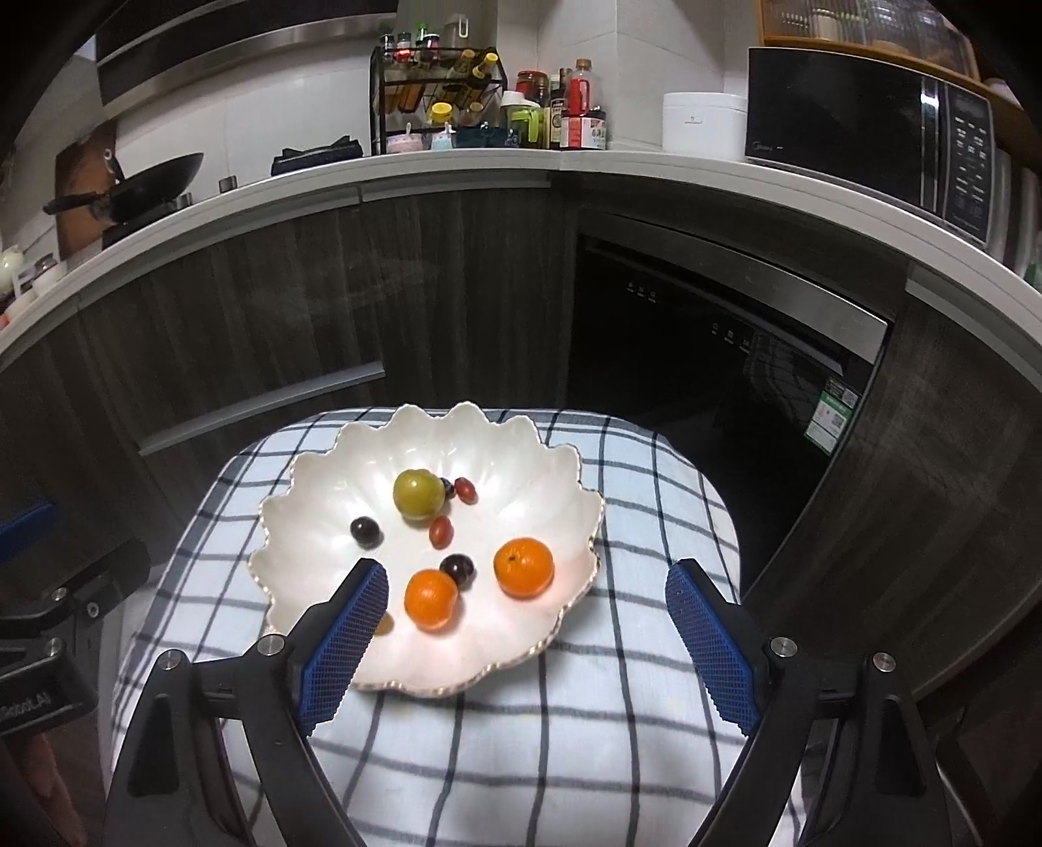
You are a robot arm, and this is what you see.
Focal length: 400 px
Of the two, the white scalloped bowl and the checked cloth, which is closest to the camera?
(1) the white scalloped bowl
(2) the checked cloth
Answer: 2
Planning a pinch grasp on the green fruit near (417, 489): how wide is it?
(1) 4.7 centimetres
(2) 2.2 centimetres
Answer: 1
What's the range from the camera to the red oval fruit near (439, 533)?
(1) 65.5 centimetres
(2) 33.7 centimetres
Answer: 2
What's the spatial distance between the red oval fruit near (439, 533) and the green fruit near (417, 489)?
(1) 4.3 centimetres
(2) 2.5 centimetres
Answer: 1
